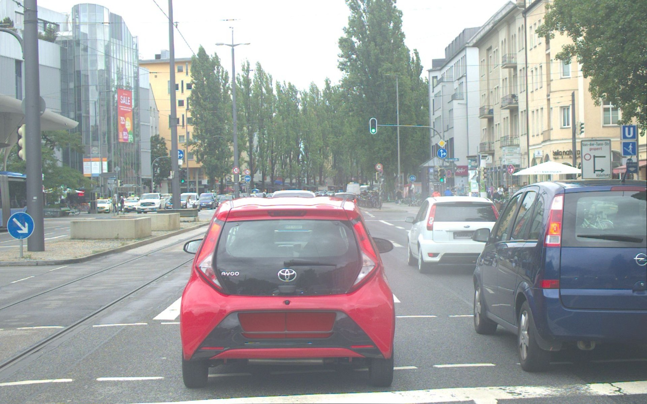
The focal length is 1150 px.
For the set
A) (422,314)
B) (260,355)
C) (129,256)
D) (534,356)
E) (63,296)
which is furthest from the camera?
(129,256)

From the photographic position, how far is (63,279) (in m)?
20.4

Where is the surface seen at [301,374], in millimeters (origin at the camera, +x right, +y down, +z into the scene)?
(-145, 1279, 8418)

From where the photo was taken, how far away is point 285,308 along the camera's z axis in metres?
8.13

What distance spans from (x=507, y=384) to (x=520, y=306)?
121 centimetres

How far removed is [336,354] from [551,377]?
6.70ft

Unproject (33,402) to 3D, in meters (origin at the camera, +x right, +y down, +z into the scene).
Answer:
(-2.07, 1.46, 8.30)

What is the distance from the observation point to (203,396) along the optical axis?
27.3 ft

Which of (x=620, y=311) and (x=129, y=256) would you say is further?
(x=129, y=256)

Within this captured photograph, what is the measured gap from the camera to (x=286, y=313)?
26.7ft

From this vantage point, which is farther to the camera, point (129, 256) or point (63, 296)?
point (129, 256)

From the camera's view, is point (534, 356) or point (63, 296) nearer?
point (534, 356)

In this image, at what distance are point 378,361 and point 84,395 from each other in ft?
7.33

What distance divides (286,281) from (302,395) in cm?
90

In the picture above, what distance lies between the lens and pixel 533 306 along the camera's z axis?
948 cm

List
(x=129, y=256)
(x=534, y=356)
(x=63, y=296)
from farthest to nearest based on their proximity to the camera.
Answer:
(x=129, y=256), (x=63, y=296), (x=534, y=356)

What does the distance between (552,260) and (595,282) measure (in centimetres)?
39

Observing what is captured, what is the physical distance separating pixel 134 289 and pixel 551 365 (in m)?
10.2

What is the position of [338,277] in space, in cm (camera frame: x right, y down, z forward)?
(12, 56, 817)

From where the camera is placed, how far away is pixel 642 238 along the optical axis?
932 cm

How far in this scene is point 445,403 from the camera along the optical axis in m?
8.26

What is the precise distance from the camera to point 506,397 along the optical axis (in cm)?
844

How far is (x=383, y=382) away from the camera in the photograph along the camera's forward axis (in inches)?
328
